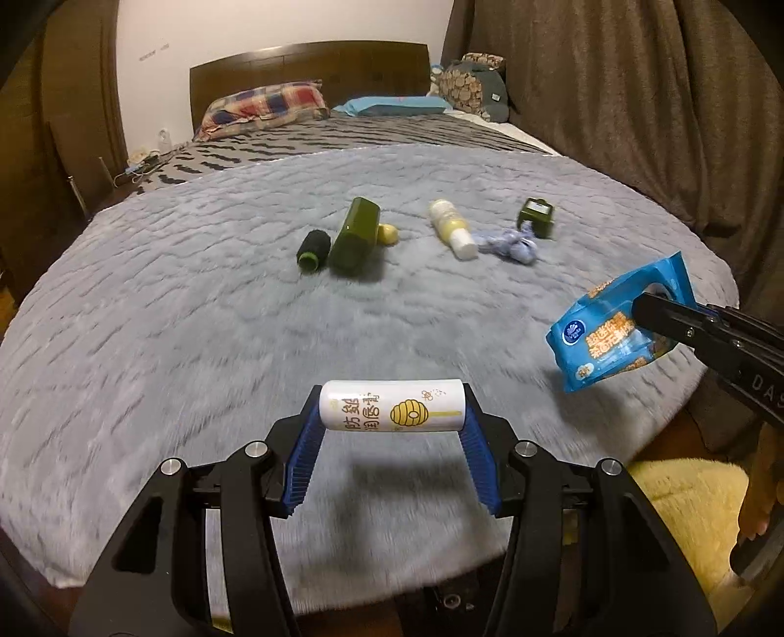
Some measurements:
Pretend the robot grabs the short green bottle at (536, 216) and brings it to the small yellow ball. Does the gripper carry it left or right in the frame? -> left
With the short green bottle at (536, 216) as the goal, is the required motion of the tall green bottle at (355, 235) to the left or to the right in the image? -> right
In the image, is the black spool up or down from the white tube? -> up
Someone wants to drag the black spool to the short green bottle at (536, 216). Do they drag it right or left in the picture? -> right
Looking at the picture, would you say the short green bottle at (536, 216) is left or right of the white tube? -> right
Is the black spool closer to the camera or farther from it than the white tube? -> farther
